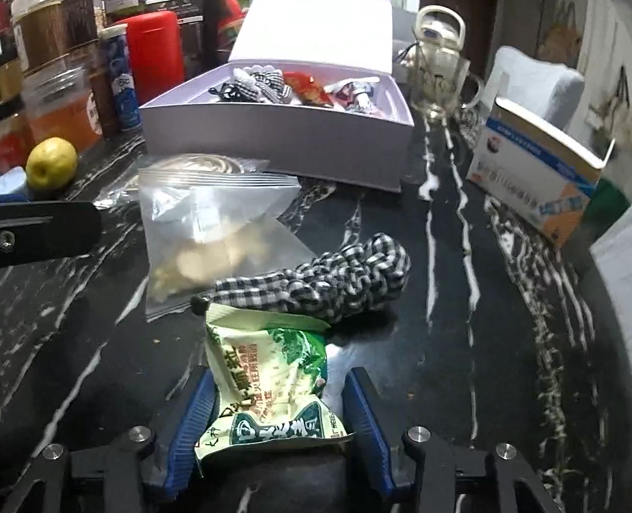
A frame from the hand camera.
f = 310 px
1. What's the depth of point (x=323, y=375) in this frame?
0.114 m
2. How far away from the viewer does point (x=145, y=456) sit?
0.058 m
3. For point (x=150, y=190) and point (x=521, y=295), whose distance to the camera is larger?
point (x=521, y=295)
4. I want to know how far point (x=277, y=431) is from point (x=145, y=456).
0.048 m
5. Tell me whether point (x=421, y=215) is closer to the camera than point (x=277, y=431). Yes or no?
no
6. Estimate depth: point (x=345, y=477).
0.095 m
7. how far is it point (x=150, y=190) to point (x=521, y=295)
0.236 m
